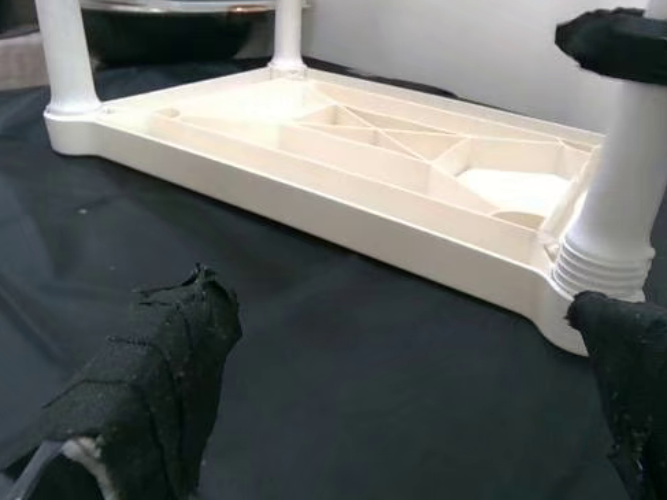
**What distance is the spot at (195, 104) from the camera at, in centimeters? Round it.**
55cm

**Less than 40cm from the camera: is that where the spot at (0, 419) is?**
yes

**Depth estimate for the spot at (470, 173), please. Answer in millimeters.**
479mm

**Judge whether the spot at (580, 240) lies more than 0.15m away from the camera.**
yes

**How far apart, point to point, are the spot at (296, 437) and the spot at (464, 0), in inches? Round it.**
26in

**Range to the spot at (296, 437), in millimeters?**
234mm

